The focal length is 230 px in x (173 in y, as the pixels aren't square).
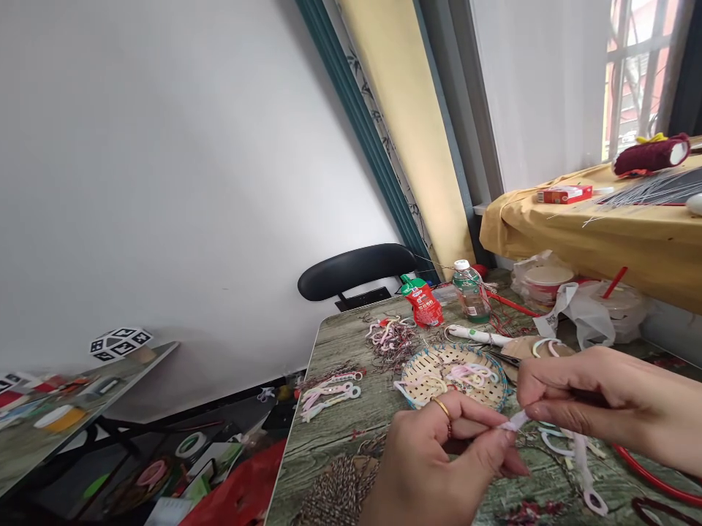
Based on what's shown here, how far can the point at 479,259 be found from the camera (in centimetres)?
74.4

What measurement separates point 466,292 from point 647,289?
28.5 centimetres

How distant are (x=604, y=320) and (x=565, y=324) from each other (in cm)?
13.2

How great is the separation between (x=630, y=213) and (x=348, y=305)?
1.01m

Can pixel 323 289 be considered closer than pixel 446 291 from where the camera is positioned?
No

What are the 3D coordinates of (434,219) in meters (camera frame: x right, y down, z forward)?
(0.245, -0.169, 0.645)

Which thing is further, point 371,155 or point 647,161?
point 371,155

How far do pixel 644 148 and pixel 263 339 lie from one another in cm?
154.1

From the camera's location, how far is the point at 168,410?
1.44 metres

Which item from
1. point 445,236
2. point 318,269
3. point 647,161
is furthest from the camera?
point 318,269

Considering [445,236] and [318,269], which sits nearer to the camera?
[445,236]

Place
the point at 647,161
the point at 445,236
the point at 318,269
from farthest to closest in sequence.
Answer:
the point at 318,269 → the point at 445,236 → the point at 647,161

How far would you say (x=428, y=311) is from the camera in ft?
1.84

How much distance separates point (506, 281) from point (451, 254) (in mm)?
204

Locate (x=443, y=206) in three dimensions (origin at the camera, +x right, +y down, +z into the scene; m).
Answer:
(0.262, -0.215, 0.621)

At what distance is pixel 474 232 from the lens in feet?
2.18

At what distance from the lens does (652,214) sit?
0.23 metres

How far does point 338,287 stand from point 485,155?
2.512 feet

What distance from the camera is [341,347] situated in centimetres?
65.7

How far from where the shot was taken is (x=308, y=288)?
0.92m

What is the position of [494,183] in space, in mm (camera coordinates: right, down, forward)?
(365, -270, 533)

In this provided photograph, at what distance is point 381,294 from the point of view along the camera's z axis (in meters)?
1.10

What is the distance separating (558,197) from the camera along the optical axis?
0.39 metres
